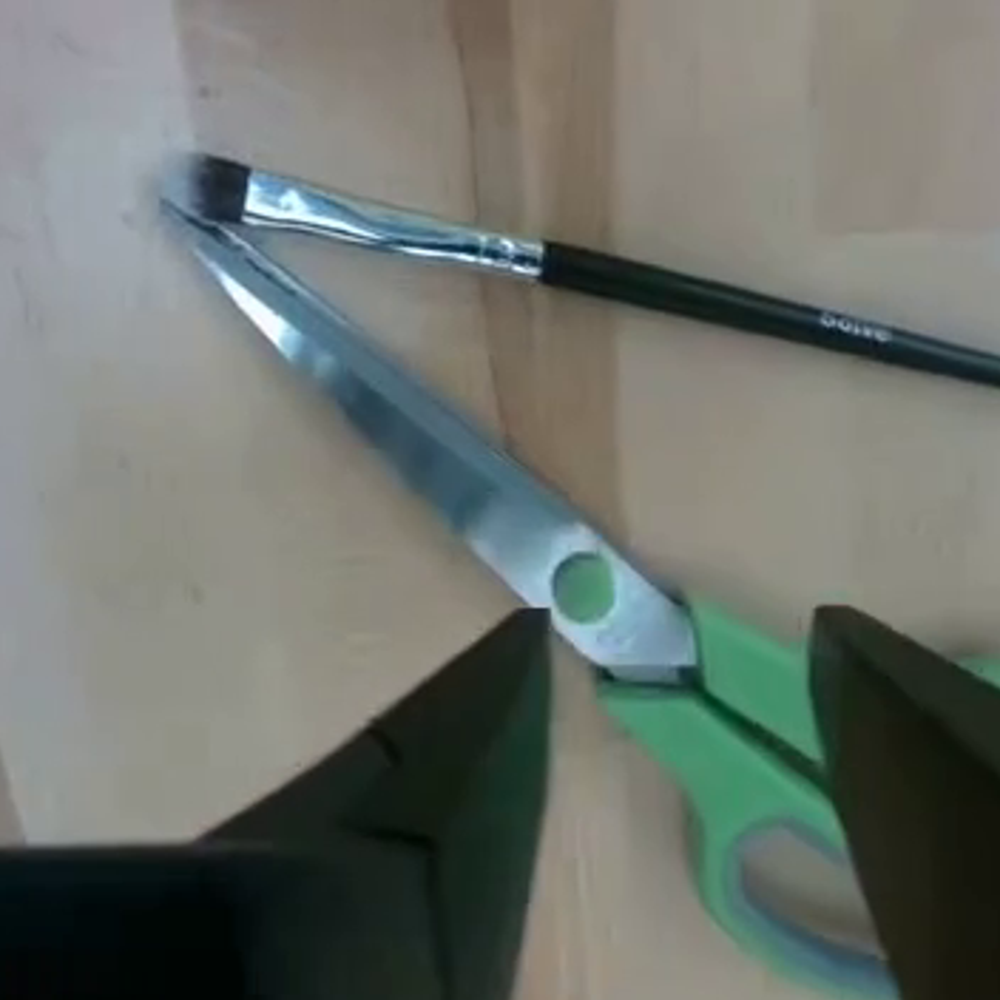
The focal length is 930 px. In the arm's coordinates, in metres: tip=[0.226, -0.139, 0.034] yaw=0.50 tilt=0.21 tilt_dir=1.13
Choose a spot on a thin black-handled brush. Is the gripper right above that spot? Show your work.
Thin black-handled brush: pixel (225, 191)
Going straight down, the gripper lands at: (632, 547)
Offset right in the picture ~ -0.058 m
Offset up in the picture ~ 0.054 m
Picture right, in the arm's axes = (cos(yaw), sin(yaw)) = (cos(0.50), sin(0.50)) = (0.878, 0.479)
Picture up, in the arm's axes = (-sin(yaw), cos(yaw)) = (-0.479, 0.878)
Move = offset right * picture right + offset up * picture up = -0.058 * (0.878, 0.479) + 0.054 * (-0.479, 0.878) = (-0.077, 0.020) m
Target = tip + move = (0.226, -0.139) + (-0.077, 0.020) = (0.149, -0.119) m
Distance to move = sqrt((-0.077)**2 + 0.020**2) = 0.080 m
Lined up (within 0.02 m)? 0.080 >= 0.02, so no
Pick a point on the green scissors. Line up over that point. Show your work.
Green scissors: pixel (705, 680)
Going straight down, the gripper lands at: (632, 547)
Offset right in the picture ~ 0.012 m
Offset up in the picture ~ -0.024 m
Picture right, in the arm's axes = (cos(yaw), sin(yaw)) = (cos(0.50), sin(0.50)) = (0.878, 0.479)
Picture up, in the arm's axes = (-sin(yaw), cos(yaw)) = (-0.479, 0.878)
Move = offset right * picture right + offset up * picture up = 0.012 * (0.878, 0.479) + (-0.024) * (-0.479, 0.878) = (0.022, -0.015) m
Target = tip + move = (0.226, -0.139) + (0.022, -0.015) = (0.248, -0.154) m
Distance to move = sqrt(0.022**2 + (-0.015)**2) = 0.027 m
Lined up already (within 0.02 m)? 0.027 >= 0.02, so no
